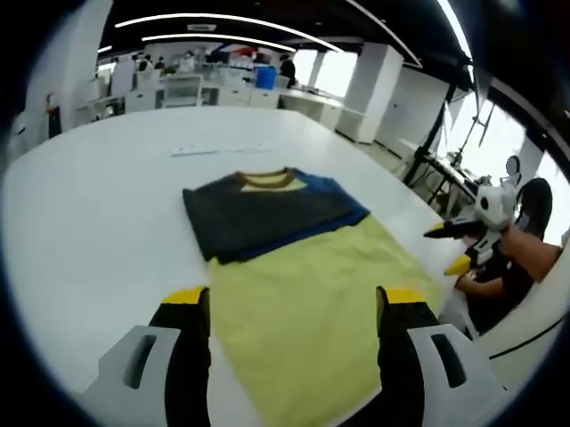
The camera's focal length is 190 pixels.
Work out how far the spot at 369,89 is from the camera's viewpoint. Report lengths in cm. Looks like 325.6 cm.
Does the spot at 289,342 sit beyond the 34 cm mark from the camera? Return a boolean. false
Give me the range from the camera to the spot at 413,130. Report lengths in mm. It's about 3568 mm away.
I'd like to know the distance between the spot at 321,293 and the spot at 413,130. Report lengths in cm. Just about 484.3 cm.
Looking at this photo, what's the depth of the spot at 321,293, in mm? Somewhere near 226 mm.
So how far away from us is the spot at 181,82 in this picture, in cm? I'd estimate 144.4 cm.
